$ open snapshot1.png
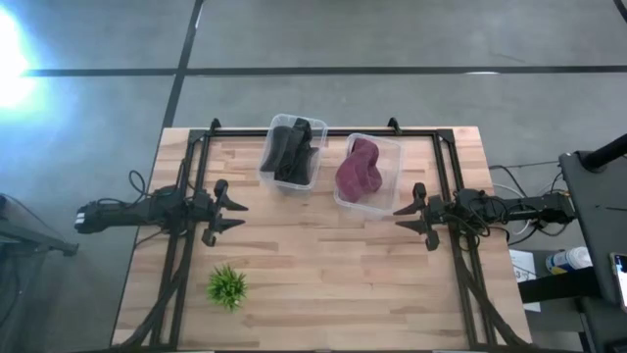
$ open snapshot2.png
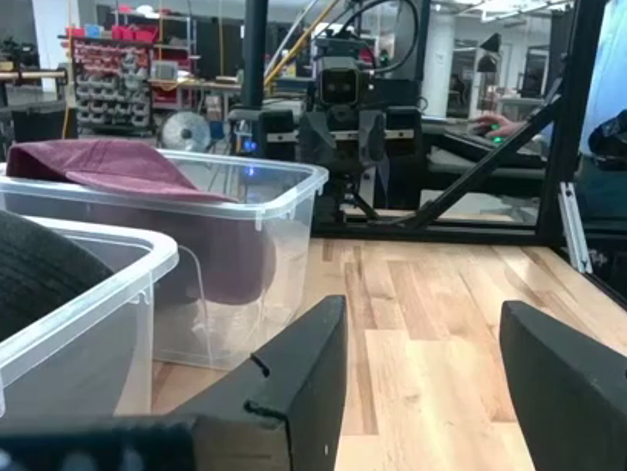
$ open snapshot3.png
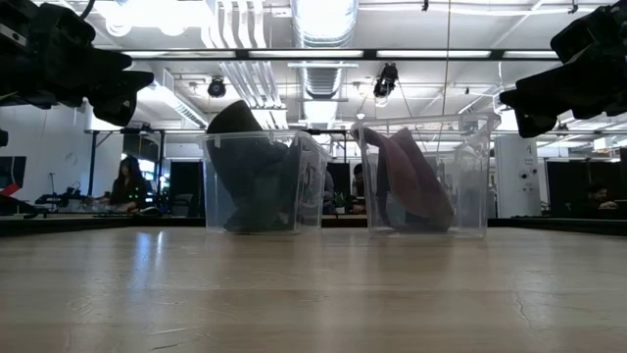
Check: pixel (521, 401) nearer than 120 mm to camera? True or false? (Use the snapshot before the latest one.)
true
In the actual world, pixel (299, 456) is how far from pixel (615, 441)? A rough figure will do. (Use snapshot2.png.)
41 mm
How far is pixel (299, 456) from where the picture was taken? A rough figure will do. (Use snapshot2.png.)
66 mm
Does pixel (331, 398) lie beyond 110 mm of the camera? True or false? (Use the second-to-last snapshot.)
false
